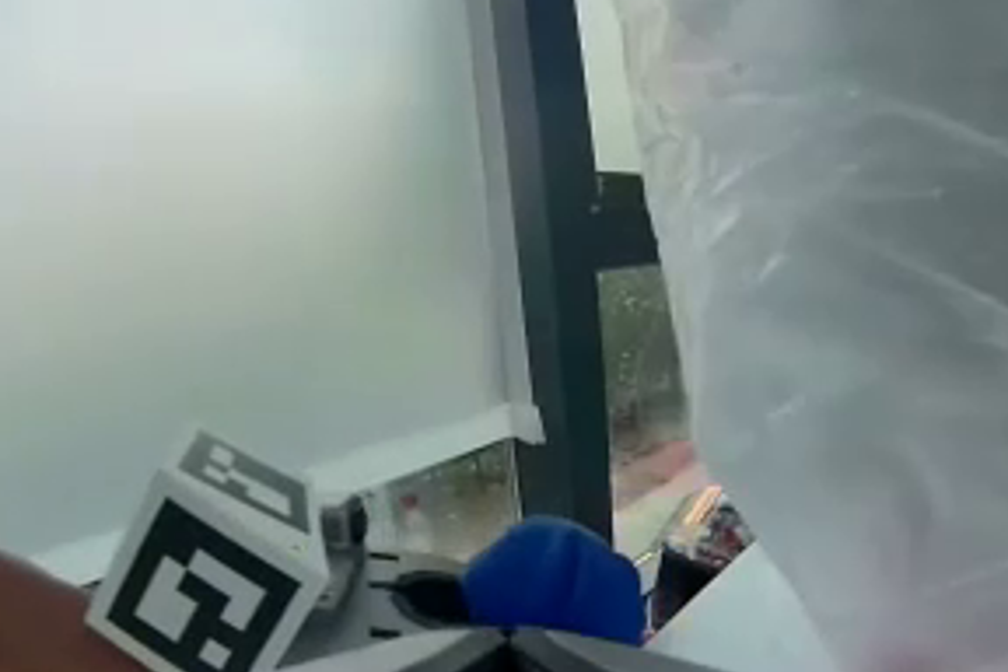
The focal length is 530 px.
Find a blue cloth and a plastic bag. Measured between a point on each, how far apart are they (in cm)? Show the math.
Blue cloth: pixel (551, 575), depth ~ 22.7 cm
Plastic bag: pixel (957, 302), depth ~ 6.9 cm
Gap across the image ~ 11.5 cm
Depth gap = 22.7 - 6.9 = 15.8 cm
Straight-line distance = sqrt(gap across the image**2 + depth gap**2) = sqrt(11.5**2 + 15.8**2) = 19.5 cm
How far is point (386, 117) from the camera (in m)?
0.60
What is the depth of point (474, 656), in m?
0.09
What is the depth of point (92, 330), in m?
0.45
